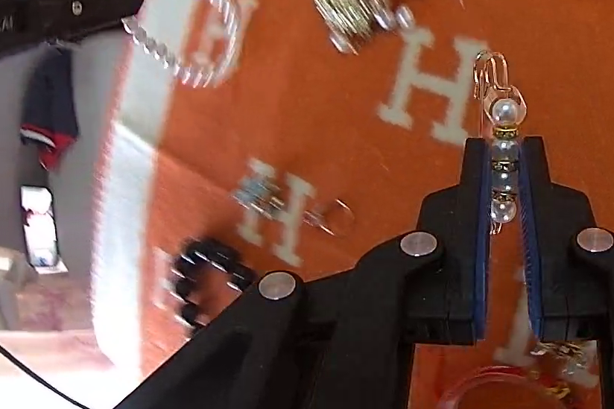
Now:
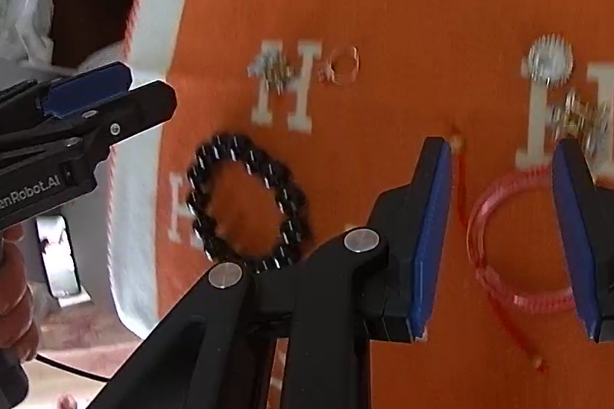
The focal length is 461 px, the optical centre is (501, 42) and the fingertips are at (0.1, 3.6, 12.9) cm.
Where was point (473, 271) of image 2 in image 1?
out of view
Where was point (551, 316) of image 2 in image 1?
out of view
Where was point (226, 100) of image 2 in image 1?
[213, 202]
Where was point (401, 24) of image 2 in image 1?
[398, 194]
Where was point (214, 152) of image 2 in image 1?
[200, 254]
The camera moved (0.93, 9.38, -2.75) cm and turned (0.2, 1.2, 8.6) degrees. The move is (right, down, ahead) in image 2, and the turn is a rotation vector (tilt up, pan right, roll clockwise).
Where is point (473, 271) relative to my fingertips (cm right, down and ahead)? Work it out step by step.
Match in image 1: out of view, so can't triangulate
Estimated depth ≈ 20.0 cm
Right of the camera ≈ -1.3 cm
Down from the camera ≈ 10.9 cm
From the fingertips = (right, down, depth) - fingertips = (-1.3, 10.9, 20.0) - (0.1, 3.6, 12.9) = (-1.4, 7.3, 7.1) cm
Would the fingertips close on that exact spot? no
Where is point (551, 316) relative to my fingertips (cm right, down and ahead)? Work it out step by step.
Match in image 1: out of view, so can't triangulate
Estimated depth ≈ 18.5 cm
Right of the camera ≈ 2.3 cm
Down from the camera ≈ 12.7 cm
From the fingertips = (right, down, depth) - fingertips = (2.3, 12.7, 18.5) - (0.1, 3.6, 12.9) = (2.2, 9.1, 5.6) cm
Would the fingertips close on that exact spot? no
